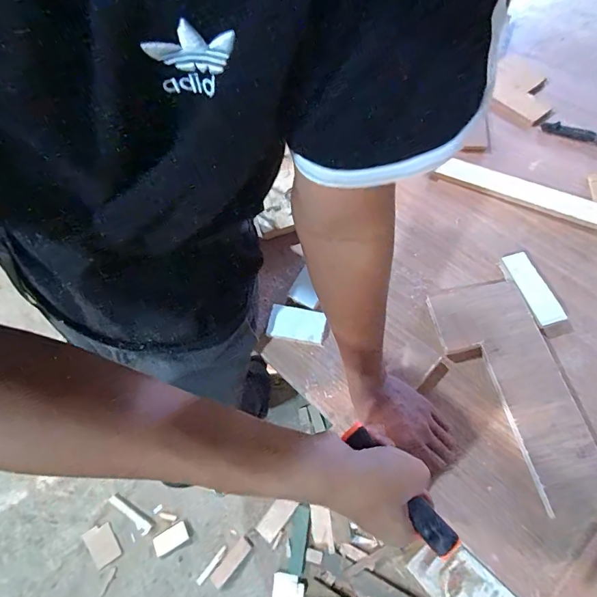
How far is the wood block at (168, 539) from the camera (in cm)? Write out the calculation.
Edge pixels: (154, 550), (187, 528)
Physical span ≈ 11.2 cm
Span in pixels = √((187 − 154)² + (550 − 528)²) = 40 px
Focal length ≈ 400 px
Distance from the camera = focal length × physical span / span in pixels = 400 × 11.2 / 40 = 112.0 cm
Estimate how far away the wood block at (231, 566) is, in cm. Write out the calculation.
Edge pixels: (247, 540), (213, 584)
Physical span ≈ 15.7 cm
Span in pixels = √((247 − 213)² + (584 − 540)²) = 56 px
Distance from the camera = focal length × physical span / span in pixels = 400 × 15.7 / 56 = 112.1 cm
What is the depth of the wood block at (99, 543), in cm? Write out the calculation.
Edge pixels: (93, 526), (111, 562)
Physical span ≈ 11.3 cm
Span in pixels = √((111 − 93)² + (562 − 526)²) = 40 px
Distance from the camera = focal length × physical span / span in pixels = 400 × 11.3 / 40 = 113.0 cm
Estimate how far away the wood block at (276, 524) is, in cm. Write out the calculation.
Edge pixels: (295, 502), (266, 542)
Physical span ≈ 14.0 cm
Span in pixels = √((295 − 266)² + (542 − 502)²) = 49 px
Distance from the camera = focal length × physical span / span in pixels = 400 × 14.0 / 49 = 114.3 cm
